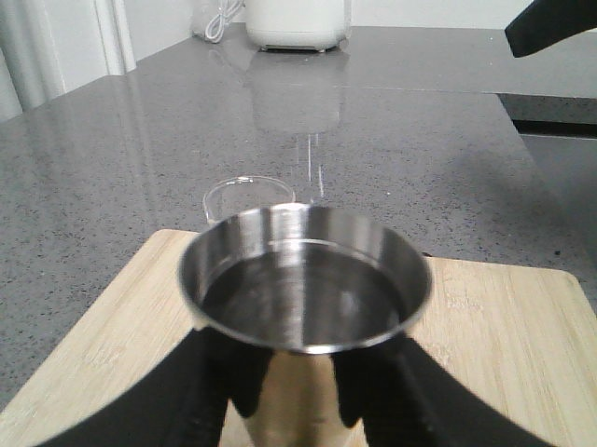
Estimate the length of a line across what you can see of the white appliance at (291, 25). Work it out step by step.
True size ≈ 21.0 cm
Opposite edges: (246, 25), (349, 25)
Size in pixels = 349 - 246 = 103 px
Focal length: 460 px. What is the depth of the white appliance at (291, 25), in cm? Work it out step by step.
Distance = focal length * true size / size in pixels = 460 * 21.0 / 103 = 93.8 cm
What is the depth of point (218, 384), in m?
0.092
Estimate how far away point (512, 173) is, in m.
0.455
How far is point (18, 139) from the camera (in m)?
0.533
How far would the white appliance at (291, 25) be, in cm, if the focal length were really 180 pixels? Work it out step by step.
Distance = focal length * true size / size in pixels = 180 * 21.0 / 103 = 36.7 cm
